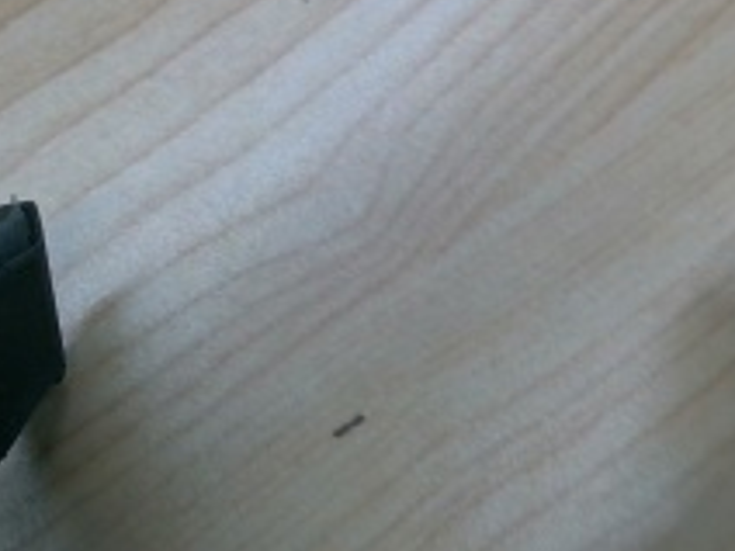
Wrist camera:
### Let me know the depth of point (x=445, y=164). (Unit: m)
About 0.106 m.

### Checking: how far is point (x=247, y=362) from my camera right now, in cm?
About 9.6 cm.

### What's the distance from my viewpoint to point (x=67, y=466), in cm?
About 9.2 cm.

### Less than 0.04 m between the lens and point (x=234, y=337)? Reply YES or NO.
NO.

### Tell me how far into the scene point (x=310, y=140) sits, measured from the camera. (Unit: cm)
About 10.7 cm.

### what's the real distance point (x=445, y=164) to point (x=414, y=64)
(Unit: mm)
About 17 mm.

